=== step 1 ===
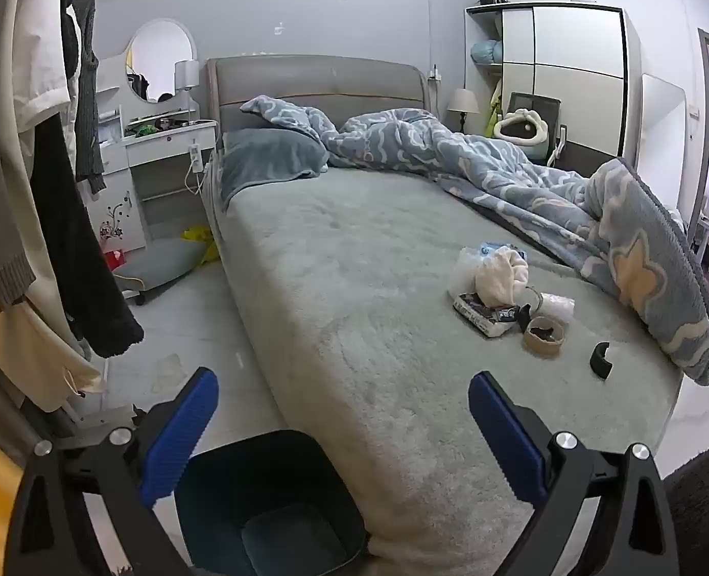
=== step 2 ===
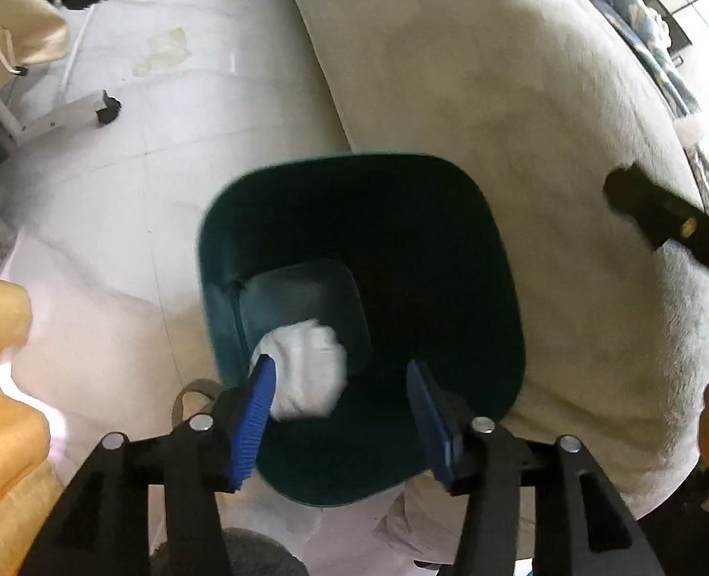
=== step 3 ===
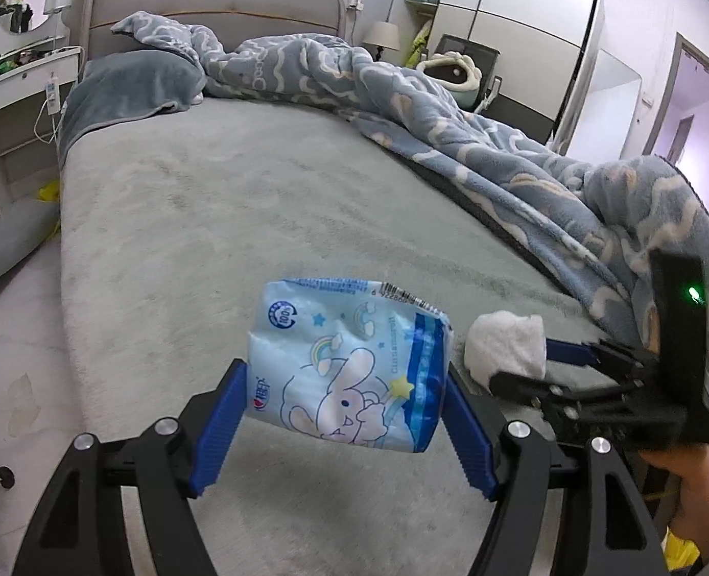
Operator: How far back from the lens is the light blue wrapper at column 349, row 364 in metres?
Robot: Roughly 0.11 m from the viewpoint.
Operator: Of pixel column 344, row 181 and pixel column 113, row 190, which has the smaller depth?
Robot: Pixel column 113, row 190 is closer.
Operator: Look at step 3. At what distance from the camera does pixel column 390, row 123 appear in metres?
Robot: Close to 0.59 m.
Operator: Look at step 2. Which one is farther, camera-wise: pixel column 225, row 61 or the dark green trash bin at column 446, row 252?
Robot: It would be pixel column 225, row 61.
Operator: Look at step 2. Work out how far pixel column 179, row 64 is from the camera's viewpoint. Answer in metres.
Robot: 0.42 m or so.
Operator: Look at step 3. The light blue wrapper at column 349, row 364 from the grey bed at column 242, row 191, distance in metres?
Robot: Roughly 0.30 m.
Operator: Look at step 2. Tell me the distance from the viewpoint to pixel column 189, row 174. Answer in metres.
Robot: Looks like 0.42 m.
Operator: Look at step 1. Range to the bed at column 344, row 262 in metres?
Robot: I'd say 0.51 m.
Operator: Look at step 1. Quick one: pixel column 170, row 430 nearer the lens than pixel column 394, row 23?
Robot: Yes.
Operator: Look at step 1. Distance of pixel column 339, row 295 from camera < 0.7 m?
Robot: Yes.
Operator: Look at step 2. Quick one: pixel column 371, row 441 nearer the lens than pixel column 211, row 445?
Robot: No.
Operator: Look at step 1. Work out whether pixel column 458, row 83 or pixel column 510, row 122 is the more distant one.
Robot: It's pixel column 458, row 83.
